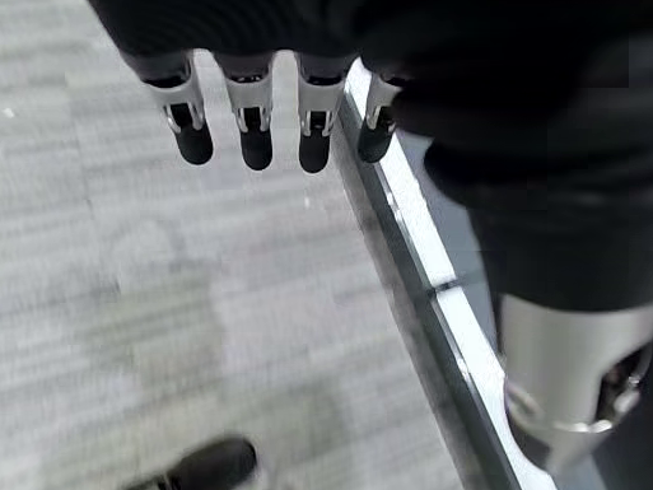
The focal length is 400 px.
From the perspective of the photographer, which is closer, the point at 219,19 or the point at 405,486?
the point at 219,19

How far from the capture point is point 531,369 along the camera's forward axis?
68 mm

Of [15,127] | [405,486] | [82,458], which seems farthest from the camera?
[15,127]

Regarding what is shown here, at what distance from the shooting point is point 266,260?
0.664 meters

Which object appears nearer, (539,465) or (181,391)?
(539,465)

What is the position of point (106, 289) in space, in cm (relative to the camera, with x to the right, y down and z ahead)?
(-32.9, 6.6, 58.4)

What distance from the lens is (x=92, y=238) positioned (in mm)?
609

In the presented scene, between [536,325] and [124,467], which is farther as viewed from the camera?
[124,467]

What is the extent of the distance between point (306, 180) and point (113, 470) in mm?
534

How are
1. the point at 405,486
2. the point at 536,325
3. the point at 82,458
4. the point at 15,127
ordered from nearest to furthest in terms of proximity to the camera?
the point at 536,325 → the point at 82,458 → the point at 405,486 → the point at 15,127

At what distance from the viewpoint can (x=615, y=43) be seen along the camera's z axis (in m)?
0.042

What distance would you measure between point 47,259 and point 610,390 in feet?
2.273

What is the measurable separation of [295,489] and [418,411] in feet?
0.713

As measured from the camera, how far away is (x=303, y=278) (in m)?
0.668

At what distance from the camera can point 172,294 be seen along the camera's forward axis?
60.5 centimetres

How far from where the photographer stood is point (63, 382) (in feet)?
1.726

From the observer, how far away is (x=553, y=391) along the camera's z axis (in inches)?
2.56

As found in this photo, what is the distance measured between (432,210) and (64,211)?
56.6 centimetres

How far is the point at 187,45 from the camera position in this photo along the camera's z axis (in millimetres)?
81

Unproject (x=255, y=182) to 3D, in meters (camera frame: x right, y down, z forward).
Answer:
(-0.129, -0.113, 0.717)

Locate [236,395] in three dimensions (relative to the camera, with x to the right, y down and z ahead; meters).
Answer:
(-0.132, 0.219, 0.573)

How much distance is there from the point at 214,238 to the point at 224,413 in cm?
27.1

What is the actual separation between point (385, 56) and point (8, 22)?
974mm
